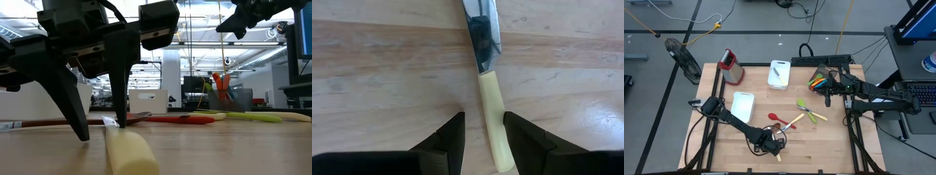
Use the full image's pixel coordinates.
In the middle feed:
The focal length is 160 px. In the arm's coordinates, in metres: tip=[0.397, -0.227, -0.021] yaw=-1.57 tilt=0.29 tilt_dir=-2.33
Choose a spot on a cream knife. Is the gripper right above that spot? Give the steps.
Cream knife: pixel (494, 121)
Where the gripper would land: (483, 116)
Error right in the picture ≈ 0.002 m
Error up in the picture ≈ 0.009 m, ignoring height (the point only appears below the landing spot because of the viewpoint)
Picture right, in the arm's axes = (cos(yaw), sin(yaw)) = (cos(-1.57), sin(-1.57)) = (0.001, -1.000)
Picture up, in the arm's axes = (-sin(yaw), cos(yaw)) = (1.000, 0.001)
Move = error right * picture right + error up * picture up = 0.002 * (0.001, -1.000) + 0.009 * (1.000, 0.001) = (0.009, -0.002) m
Goal = tip + move = (0.397, -0.227) + (0.009, -0.002) = (0.406, -0.229) m
Length of the move = sqrt(0.009^2 + (-0.002)^2) = 0.009 m
Lined up (within 0.02 m)? 0.009 < 0.02, so yes
